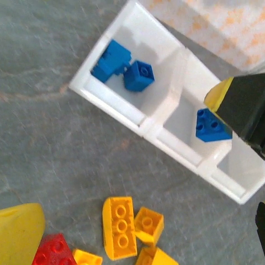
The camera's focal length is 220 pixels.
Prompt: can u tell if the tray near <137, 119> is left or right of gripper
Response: Left for the tray near <137, 119>.

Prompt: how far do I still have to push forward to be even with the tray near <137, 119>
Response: Approx. 8.3 inches.

